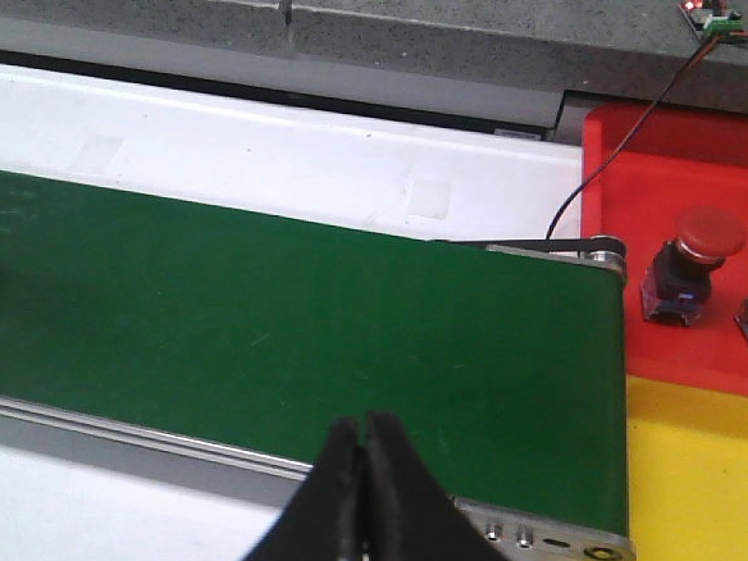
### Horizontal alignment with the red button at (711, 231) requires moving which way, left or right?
right

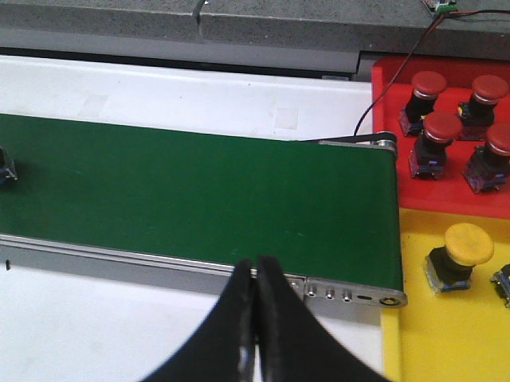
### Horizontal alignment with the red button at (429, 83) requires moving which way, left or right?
right

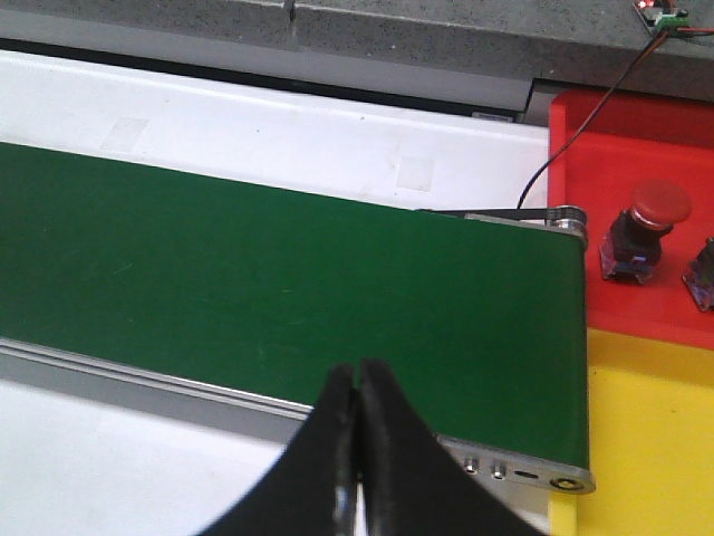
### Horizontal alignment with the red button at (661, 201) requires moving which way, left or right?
right

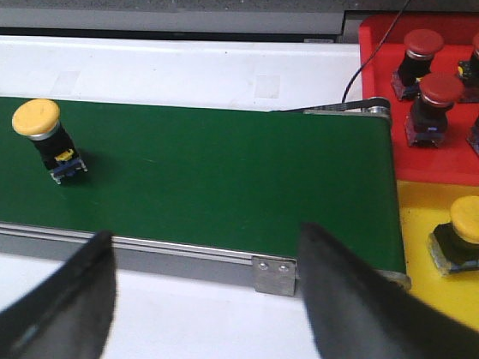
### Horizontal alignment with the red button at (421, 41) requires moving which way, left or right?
right

